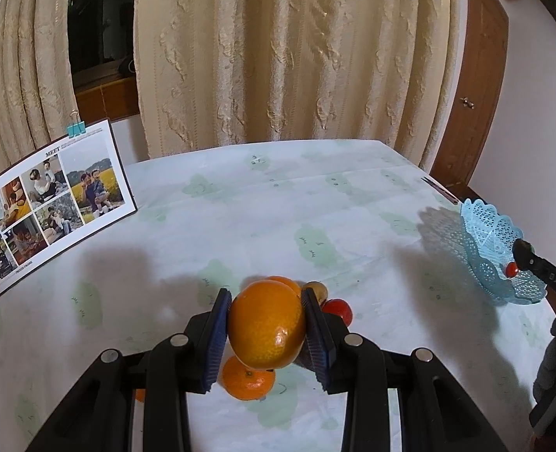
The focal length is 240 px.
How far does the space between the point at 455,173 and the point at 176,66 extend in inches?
84.36

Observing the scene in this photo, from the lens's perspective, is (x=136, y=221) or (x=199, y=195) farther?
(x=199, y=195)

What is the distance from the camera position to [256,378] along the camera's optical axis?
142 millimetres

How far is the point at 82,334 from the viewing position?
6.35 inches

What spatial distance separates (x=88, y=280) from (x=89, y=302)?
0.105ft

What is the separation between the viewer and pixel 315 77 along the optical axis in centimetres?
59.0

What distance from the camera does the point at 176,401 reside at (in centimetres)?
4.8

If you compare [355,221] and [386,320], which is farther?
[355,221]

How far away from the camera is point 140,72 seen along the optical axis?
38.4 centimetres

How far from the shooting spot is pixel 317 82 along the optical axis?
0.596m

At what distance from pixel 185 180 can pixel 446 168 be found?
6.208 feet

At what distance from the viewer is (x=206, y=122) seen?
21.79 inches

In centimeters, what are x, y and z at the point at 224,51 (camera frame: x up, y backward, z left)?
(38.4, -41.5, 11.1)

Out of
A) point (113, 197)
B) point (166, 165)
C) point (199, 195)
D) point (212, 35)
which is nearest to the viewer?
point (113, 197)

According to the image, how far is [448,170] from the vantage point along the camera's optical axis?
1.538 metres

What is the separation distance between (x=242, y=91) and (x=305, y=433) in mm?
744

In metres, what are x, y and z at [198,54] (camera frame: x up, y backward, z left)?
(0.407, -0.437, 0.180)
